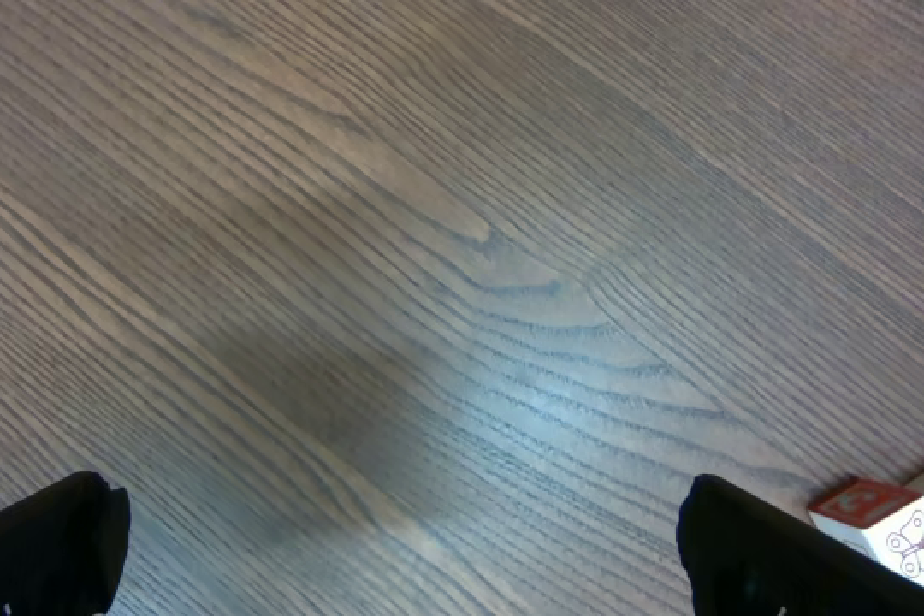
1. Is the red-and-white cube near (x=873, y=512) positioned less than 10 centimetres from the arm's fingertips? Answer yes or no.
No.
